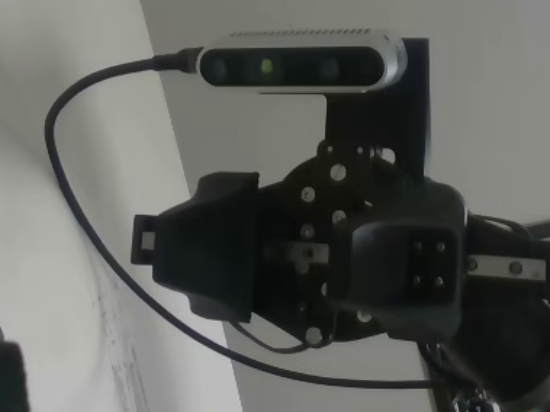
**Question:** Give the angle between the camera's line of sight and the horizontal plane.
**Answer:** 8°

